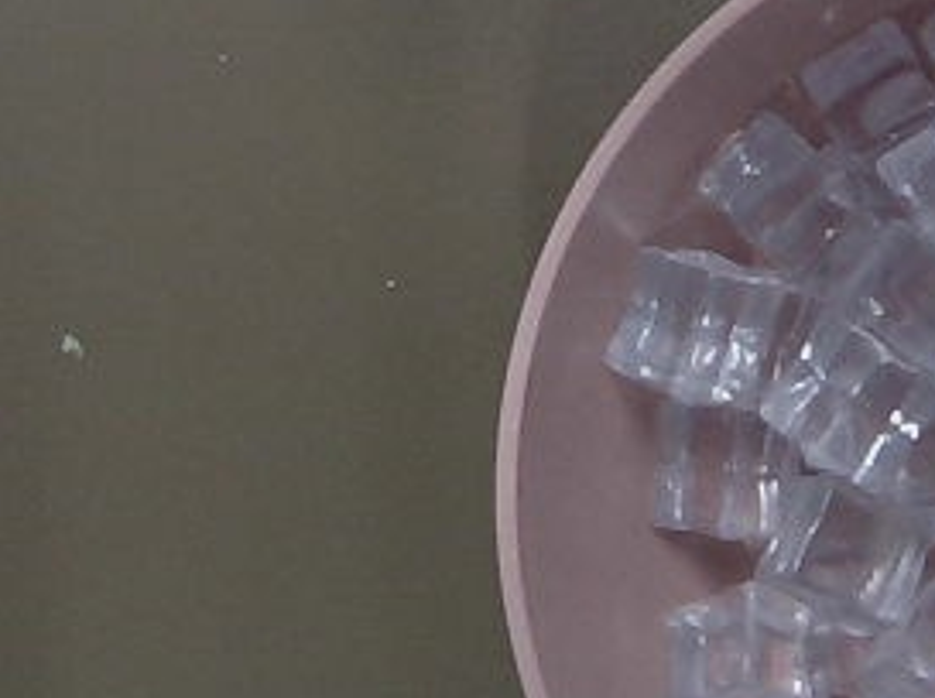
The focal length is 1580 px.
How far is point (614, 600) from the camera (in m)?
0.277
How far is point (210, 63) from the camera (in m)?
0.379
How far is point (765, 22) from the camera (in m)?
0.253
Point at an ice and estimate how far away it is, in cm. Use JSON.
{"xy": [748, 665], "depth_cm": 28.3}
